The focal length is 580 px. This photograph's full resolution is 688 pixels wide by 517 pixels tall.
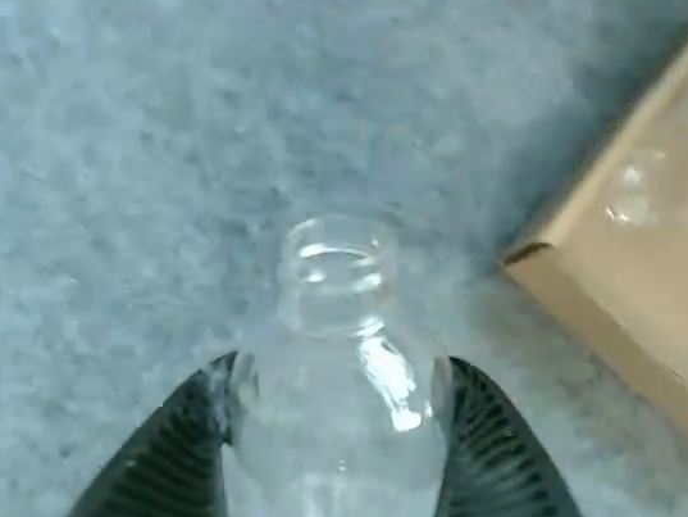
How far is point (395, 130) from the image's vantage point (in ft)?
0.748

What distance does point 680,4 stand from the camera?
250 mm

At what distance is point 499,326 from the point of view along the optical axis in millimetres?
218

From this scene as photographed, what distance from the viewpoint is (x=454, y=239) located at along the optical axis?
0.222 metres

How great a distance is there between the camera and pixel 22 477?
19.4cm

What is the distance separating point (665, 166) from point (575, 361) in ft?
0.291

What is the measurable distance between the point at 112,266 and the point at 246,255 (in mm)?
47

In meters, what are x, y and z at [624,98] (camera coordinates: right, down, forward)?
(0.117, -0.067, 0.239)

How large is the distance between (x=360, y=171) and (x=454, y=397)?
128 mm

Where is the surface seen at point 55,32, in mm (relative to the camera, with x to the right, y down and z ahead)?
(-108, -85, 222)

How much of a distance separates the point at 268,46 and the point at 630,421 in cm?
20.0

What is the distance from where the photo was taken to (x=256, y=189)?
21.9 centimetres

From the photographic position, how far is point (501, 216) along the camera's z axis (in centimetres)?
22.5

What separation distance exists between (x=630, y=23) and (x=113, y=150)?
0.716 ft

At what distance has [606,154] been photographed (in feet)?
0.618

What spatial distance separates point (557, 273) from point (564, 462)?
75mm

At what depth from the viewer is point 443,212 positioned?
224 millimetres

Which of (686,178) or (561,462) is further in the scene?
(686,178)

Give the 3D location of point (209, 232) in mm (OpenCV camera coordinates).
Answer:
(-49, -9, 214)
